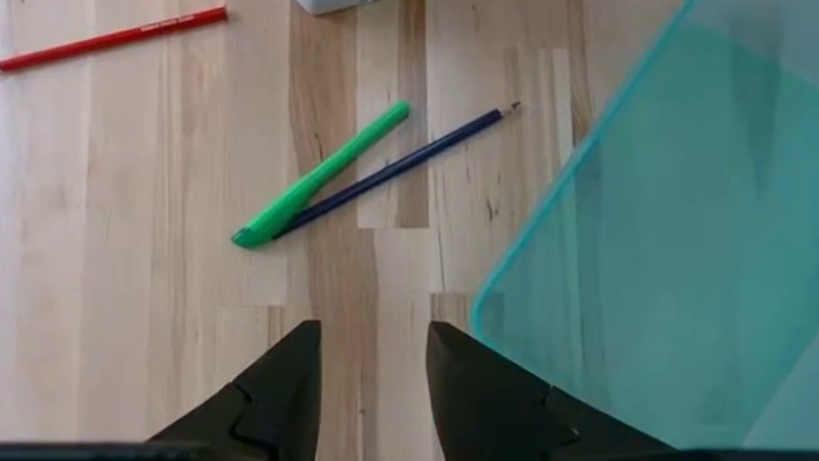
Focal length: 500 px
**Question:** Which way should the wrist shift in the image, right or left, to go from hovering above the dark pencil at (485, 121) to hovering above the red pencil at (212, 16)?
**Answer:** left

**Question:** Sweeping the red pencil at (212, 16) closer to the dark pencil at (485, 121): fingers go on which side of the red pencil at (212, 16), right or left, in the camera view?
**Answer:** left

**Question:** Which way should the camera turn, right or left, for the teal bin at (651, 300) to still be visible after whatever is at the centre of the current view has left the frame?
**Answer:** right

